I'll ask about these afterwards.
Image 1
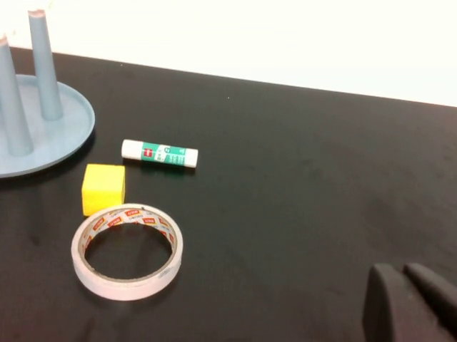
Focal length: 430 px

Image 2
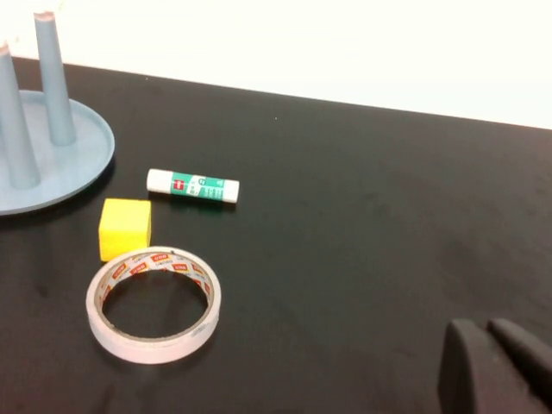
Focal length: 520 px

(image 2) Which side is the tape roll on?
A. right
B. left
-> B.
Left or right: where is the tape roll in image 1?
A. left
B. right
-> A.
